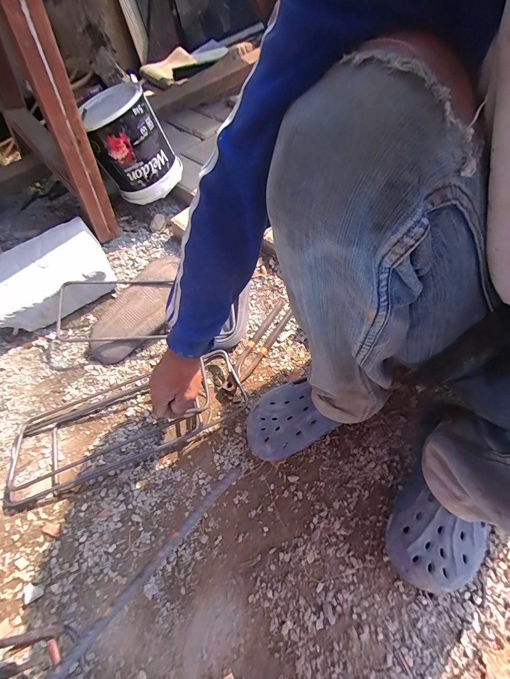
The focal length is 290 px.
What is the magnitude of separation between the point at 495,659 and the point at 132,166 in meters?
1.028

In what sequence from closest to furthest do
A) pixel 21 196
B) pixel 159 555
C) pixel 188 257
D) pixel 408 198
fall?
pixel 408 198
pixel 159 555
pixel 188 257
pixel 21 196

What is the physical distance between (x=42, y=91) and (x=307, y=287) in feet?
2.214

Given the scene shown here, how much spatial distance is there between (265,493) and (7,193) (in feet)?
3.146

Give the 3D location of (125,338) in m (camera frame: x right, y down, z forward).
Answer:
(-0.258, -0.003, 0.576)

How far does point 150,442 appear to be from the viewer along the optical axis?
1.691 ft

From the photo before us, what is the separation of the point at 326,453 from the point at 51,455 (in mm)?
487

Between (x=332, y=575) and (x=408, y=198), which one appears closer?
(x=408, y=198)

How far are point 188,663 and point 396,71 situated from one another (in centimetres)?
61.7

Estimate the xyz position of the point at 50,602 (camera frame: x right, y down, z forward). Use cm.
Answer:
(-29.7, 38.2, 41.9)

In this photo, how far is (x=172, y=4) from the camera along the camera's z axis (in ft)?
4.084

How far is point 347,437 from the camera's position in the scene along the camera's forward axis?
0.491 m

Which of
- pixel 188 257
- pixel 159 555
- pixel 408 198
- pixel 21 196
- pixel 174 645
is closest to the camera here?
pixel 408 198

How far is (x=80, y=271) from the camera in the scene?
675mm

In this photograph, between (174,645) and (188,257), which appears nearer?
(188,257)

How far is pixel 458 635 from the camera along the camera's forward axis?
0.363 meters

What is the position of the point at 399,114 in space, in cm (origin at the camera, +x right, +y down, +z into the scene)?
(6.9, -10.7, 13.8)

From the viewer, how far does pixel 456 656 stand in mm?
355

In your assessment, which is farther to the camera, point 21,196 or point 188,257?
point 21,196

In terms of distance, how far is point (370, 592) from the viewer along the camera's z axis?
392mm

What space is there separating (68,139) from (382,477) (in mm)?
836

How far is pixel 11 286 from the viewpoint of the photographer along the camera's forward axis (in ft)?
1.966

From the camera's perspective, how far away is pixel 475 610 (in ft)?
1.225
